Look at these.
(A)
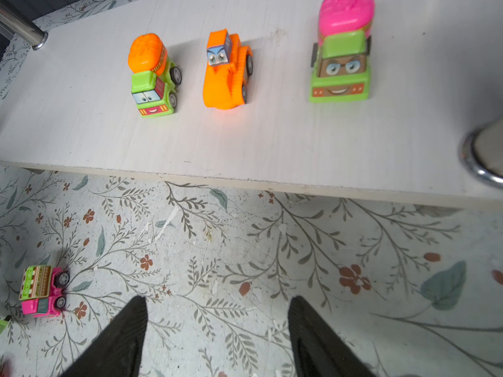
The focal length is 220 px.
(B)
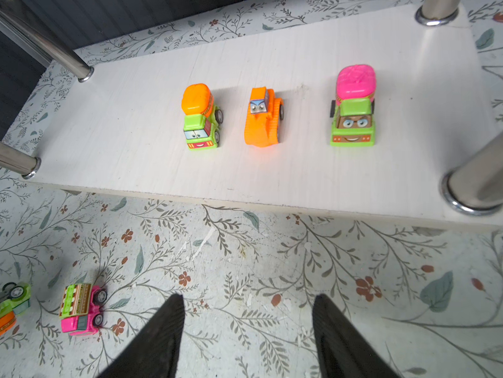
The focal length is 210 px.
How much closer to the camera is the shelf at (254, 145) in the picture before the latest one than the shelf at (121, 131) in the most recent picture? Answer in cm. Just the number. 11
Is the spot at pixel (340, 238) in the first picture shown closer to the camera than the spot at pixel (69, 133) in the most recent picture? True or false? true
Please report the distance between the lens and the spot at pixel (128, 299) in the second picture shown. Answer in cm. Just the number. 24
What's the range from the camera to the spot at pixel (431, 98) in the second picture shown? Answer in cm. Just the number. 16
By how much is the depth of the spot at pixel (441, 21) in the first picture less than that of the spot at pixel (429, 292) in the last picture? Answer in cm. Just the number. 3
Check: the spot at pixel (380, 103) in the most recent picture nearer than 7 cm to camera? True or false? false
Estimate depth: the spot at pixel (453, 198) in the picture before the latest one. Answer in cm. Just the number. 12
